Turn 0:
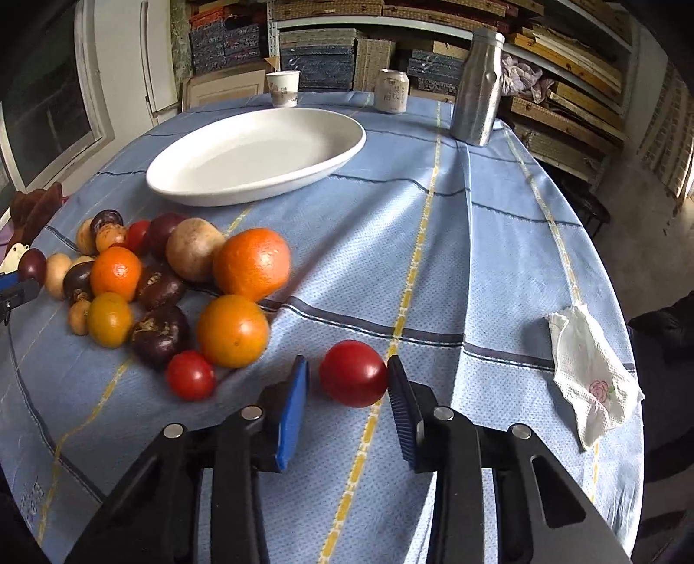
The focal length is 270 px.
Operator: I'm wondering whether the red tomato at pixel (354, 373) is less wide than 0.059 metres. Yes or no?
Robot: yes
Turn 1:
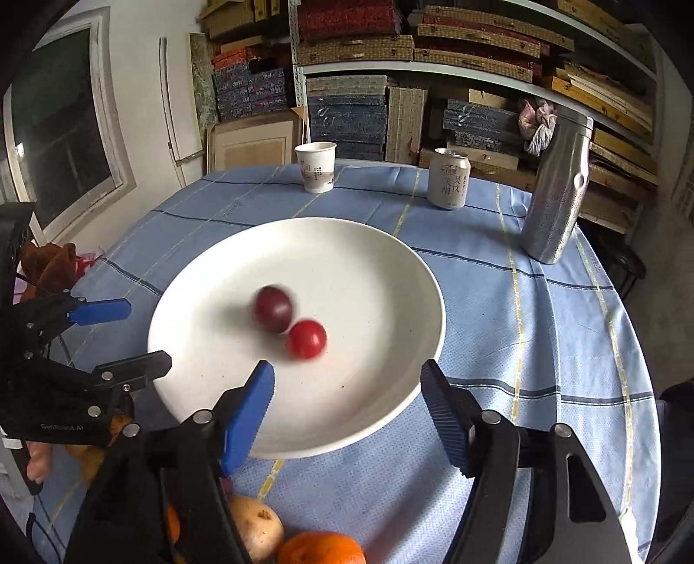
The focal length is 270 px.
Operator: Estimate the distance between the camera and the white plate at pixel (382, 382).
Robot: 0.182 metres
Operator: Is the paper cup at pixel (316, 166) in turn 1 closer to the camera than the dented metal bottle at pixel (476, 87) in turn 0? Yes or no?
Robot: no
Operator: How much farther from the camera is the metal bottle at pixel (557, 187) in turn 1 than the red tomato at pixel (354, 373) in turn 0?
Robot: 0.121 metres
